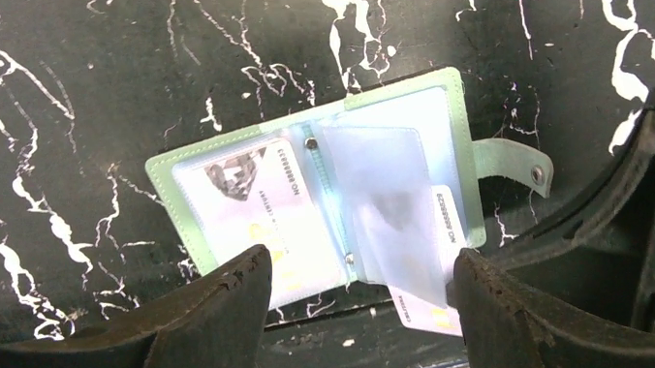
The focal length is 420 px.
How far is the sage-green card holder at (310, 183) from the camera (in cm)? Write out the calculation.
Actual span ~ 19.8 cm
Edge pixels: (194, 261), (546, 156)
Span in the image = sqrt((546 - 194)**2 + (261 - 156)**2) = 367 px
Depth = focal length * actual span / span in the image = 420 * 19.8 / 367 = 22.7 cm
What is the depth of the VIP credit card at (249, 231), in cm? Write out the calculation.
Actual span ~ 5.9 cm
Edge pixels: (210, 248), (313, 204)
Span in the image = sqrt((313 - 210)**2 + (248 - 204)**2) = 112 px
Depth = focal length * actual span / span in the image = 420 * 5.9 / 112 = 22.1 cm
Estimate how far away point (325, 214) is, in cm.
22.1
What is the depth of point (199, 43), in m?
0.187
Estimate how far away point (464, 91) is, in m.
0.211
